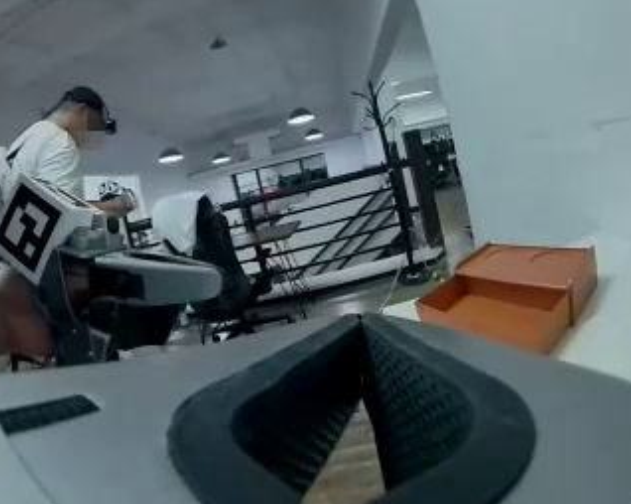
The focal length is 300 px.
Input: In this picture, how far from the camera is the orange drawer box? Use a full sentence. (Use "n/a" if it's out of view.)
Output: The orange drawer box lies at roughly 0.487 m from the camera.
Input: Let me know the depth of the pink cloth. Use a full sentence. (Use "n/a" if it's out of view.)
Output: n/a
